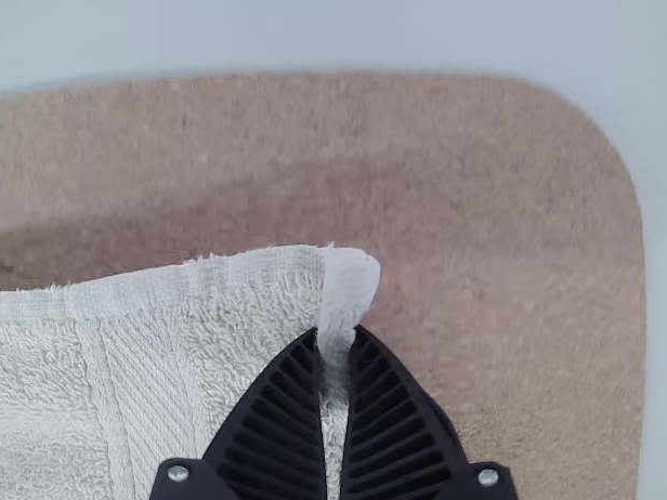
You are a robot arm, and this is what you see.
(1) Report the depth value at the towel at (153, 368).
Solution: It's roughly 14.2 cm from the lens.
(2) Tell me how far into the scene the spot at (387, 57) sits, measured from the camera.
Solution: It's roughly 16.4 cm from the lens.
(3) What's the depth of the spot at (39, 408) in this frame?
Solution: Estimated at 14.0 cm.
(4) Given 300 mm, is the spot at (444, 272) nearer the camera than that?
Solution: yes
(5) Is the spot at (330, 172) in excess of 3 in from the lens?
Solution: yes
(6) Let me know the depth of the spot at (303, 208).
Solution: Its depth is about 15.3 cm.
